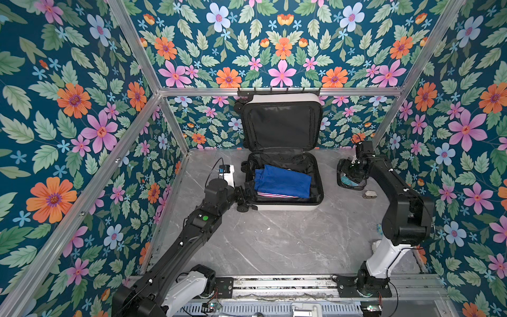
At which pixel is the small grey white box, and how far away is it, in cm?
(368, 194), 98.3 cm
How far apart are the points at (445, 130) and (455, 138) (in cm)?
5.6
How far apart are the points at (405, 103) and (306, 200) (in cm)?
68.6
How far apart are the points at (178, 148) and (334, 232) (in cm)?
100.0
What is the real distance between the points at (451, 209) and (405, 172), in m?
0.265
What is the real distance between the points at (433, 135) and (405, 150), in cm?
16.9
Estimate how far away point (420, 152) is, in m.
0.869
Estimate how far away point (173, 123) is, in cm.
107.2
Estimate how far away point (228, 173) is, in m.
0.680
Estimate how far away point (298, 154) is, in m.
1.069
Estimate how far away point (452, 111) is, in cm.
71.3
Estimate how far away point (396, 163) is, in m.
1.025
